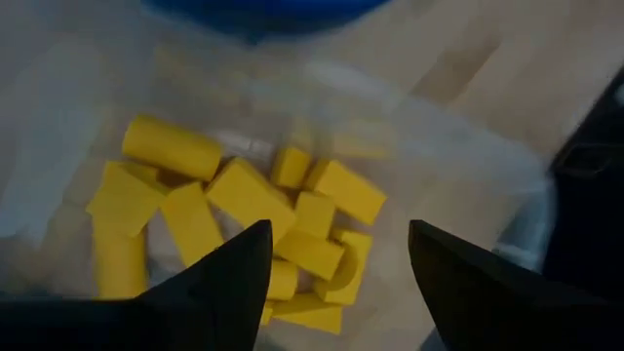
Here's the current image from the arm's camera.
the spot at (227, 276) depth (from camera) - 6.6 centimetres
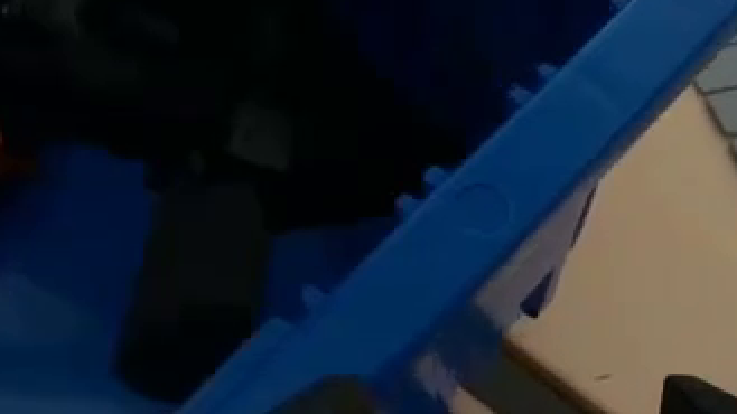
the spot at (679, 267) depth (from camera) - 32.9 centimetres
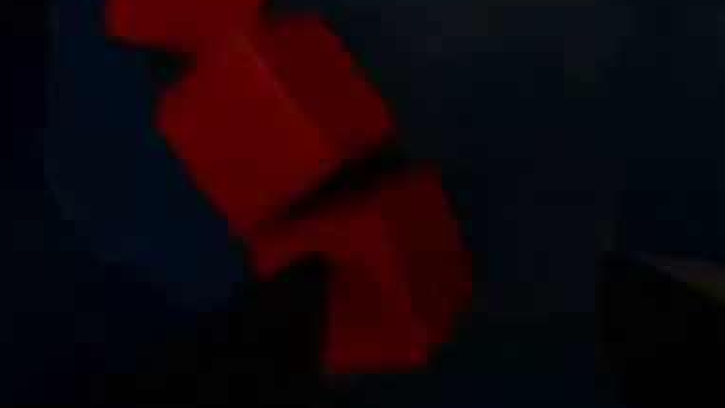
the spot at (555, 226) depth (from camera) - 11.2 centimetres
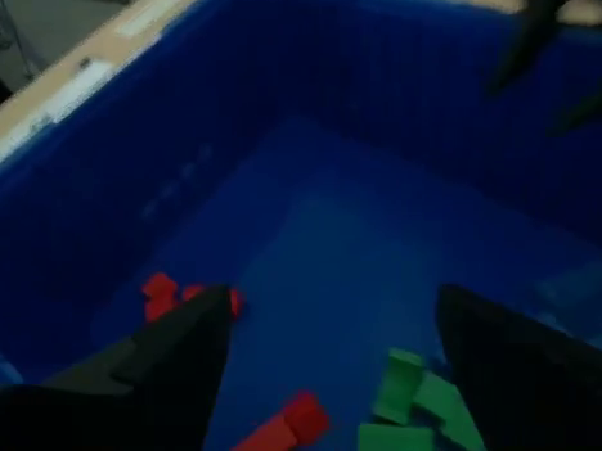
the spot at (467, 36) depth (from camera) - 34.0 centimetres
